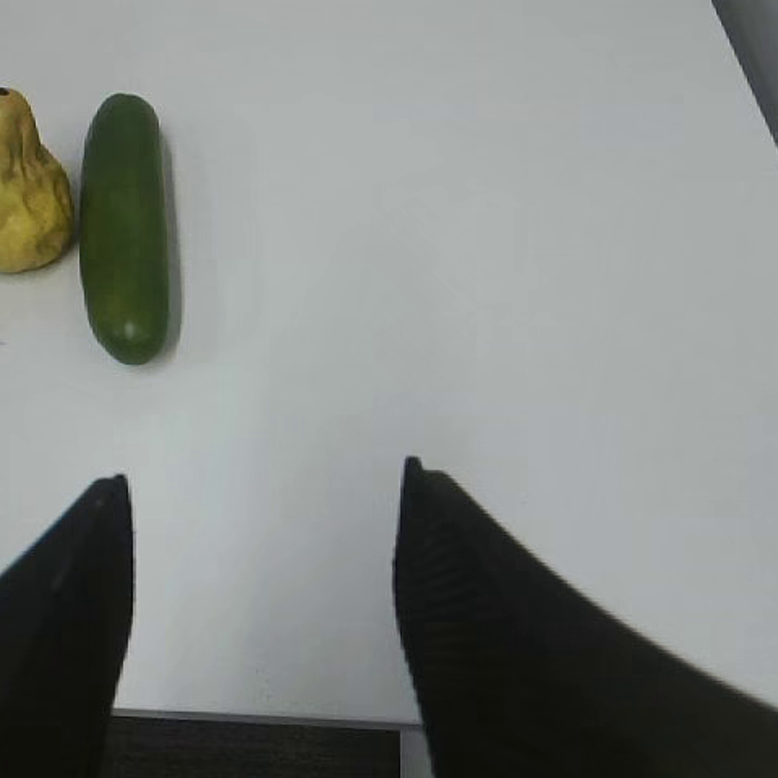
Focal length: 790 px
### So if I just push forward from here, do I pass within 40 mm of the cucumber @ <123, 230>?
no

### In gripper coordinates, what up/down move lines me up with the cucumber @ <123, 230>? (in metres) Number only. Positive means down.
0.031

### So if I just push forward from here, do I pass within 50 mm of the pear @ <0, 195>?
no

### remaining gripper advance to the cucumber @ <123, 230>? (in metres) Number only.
0.284

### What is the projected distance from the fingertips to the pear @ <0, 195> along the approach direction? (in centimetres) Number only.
28.3

